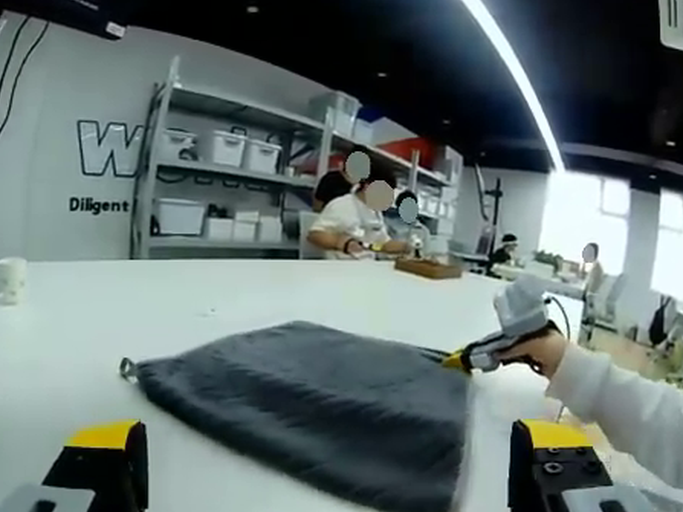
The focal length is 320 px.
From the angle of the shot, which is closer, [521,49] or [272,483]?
[272,483]

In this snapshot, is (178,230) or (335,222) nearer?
(335,222)

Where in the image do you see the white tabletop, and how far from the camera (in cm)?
(89,318), 42.5 cm

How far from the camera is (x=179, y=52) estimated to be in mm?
2256

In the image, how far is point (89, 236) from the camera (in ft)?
6.592

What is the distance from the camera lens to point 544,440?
0.251 feet

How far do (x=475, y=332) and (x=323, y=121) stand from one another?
9.387 ft

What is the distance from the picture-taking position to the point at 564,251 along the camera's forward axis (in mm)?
4929

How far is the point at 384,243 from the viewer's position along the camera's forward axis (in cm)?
211.9

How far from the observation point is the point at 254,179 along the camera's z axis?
10.025 feet

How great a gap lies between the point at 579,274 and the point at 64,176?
531.7 centimetres

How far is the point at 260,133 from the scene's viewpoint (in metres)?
3.048

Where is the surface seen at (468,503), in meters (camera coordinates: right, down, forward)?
(0.108, 0.198, 0.192)

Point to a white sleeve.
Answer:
(647, 405)

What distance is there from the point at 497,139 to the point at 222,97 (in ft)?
14.703

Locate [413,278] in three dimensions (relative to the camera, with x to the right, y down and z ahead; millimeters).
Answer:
(317, 98, 1404)

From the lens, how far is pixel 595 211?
4.525 meters

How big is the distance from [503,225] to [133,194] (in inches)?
239.06

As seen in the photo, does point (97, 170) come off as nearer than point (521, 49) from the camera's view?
Yes
